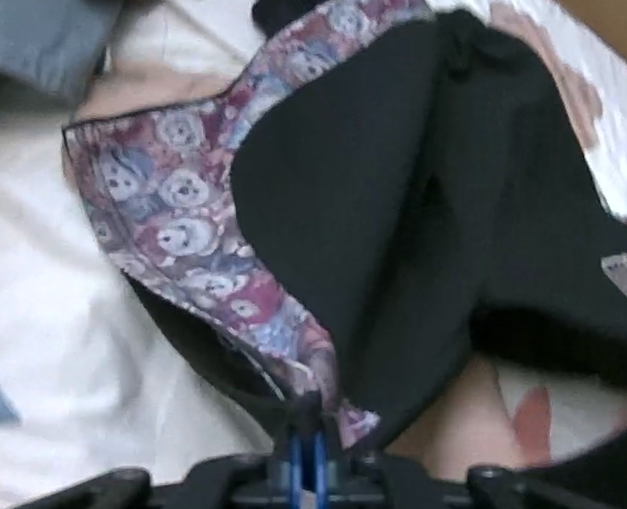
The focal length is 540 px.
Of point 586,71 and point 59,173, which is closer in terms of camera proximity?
point 59,173

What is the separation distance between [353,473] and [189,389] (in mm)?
241

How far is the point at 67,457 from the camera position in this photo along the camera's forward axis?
0.280 m

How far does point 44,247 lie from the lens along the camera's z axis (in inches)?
13.20

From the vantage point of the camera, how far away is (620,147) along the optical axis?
622 millimetres

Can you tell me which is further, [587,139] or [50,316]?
[587,139]

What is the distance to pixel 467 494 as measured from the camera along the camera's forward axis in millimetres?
86

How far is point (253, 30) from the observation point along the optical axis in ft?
1.542

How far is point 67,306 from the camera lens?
324mm

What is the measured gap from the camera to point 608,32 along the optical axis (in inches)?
29.16

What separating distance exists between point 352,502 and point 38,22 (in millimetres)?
382

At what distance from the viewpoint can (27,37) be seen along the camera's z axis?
1.046 feet

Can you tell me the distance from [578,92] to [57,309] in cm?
66.4

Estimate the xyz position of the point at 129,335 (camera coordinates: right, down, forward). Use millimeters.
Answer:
(-119, 51, 328)

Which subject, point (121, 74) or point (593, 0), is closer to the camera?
point (121, 74)

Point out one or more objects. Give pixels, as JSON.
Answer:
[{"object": "black garment", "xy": [421, 186]}]

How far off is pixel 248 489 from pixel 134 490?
22 mm

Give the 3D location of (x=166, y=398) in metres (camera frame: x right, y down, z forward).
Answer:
(-0.093, 0.090, 0.317)
